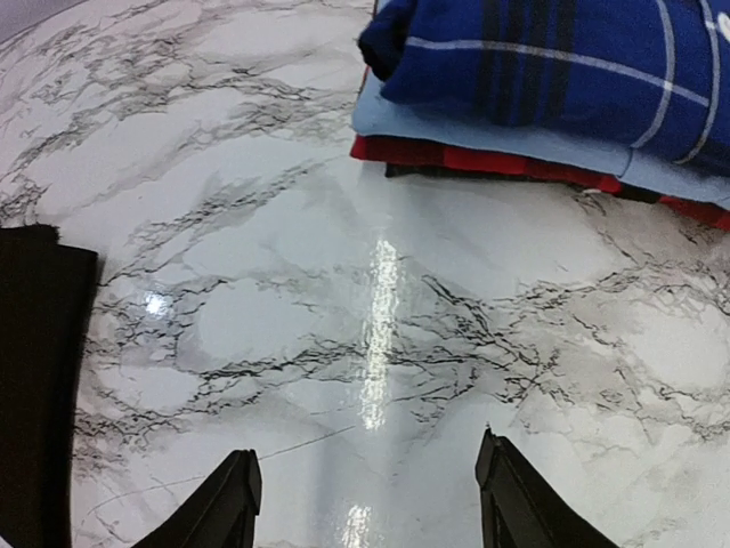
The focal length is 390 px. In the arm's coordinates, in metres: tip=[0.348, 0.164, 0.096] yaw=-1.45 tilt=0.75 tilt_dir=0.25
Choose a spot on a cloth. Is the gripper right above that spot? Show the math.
Cloth: pixel (572, 67)
Where the gripper would land: (379, 433)
Error right in the image ≈ 0.072 m
Error up in the image ≈ 0.115 m
Image right, in the arm's axes = (cos(yaw), sin(yaw)) = (cos(-1.45), sin(-1.45)) = (0.121, -0.993)
Image up, in the arm's axes = (-sin(yaw), cos(yaw)) = (0.993, 0.121)
Move = error right × image right + error up × image up = 0.072 × (0.121, -0.993) + 0.115 × (0.993, 0.121) = (0.123, -0.058) m
Target = tip + move = (0.348, 0.164) + (0.123, -0.058) = (0.471, 0.106) m
Length of the move = √(0.123² + (-0.058)²) = 0.136 m
Lined up (within 0.02 m)? 0.136 ≥ 0.02, so no
